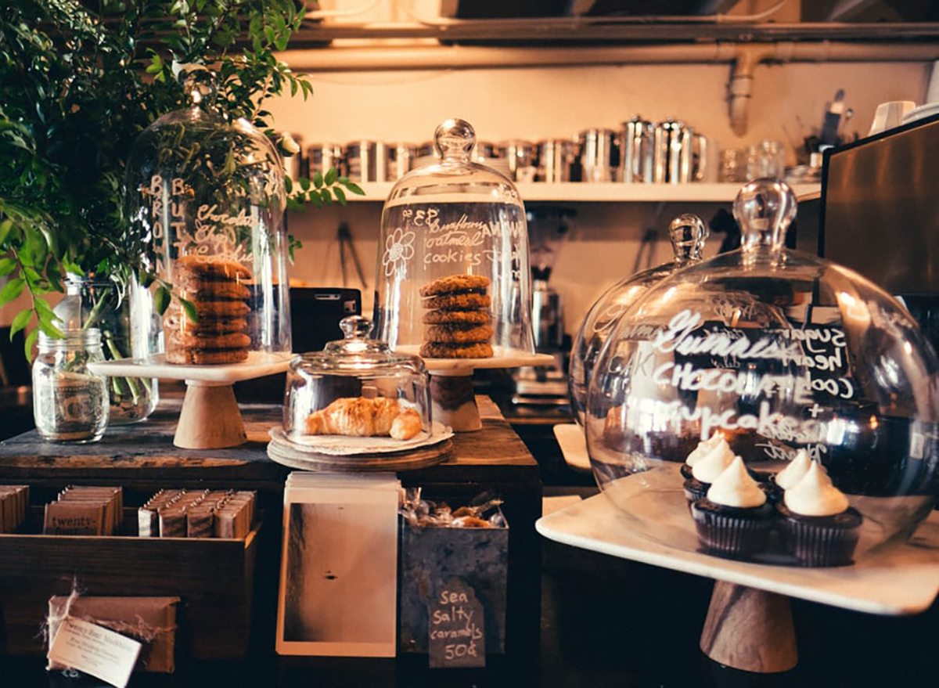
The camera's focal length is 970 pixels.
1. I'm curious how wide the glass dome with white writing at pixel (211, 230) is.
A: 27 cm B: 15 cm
B
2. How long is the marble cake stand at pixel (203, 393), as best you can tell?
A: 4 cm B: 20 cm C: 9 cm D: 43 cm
B
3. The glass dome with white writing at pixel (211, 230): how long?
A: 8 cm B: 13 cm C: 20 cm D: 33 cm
D
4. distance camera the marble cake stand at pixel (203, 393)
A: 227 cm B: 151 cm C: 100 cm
C
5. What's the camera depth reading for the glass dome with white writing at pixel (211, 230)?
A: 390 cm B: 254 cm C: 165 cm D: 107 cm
D
